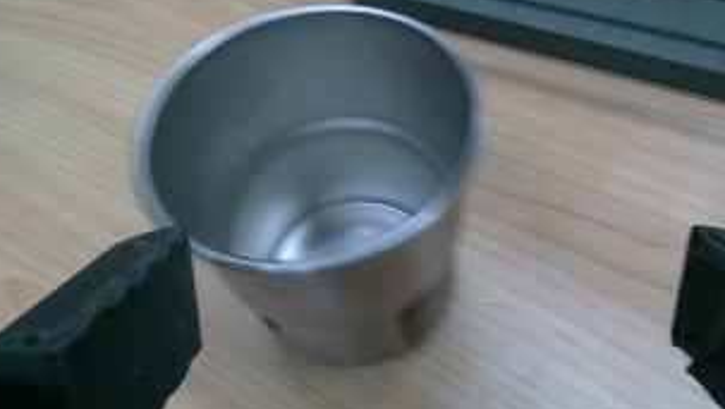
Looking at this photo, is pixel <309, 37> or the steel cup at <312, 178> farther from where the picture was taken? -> the steel cup at <312, 178>
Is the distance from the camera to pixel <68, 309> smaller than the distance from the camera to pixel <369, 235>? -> yes
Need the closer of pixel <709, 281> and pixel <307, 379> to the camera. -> pixel <709, 281>
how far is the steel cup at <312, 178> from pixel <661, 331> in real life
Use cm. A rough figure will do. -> 13 cm
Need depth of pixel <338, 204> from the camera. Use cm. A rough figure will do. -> 19 cm
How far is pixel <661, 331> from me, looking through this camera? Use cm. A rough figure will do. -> 16 cm
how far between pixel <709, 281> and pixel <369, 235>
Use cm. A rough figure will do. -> 13 cm
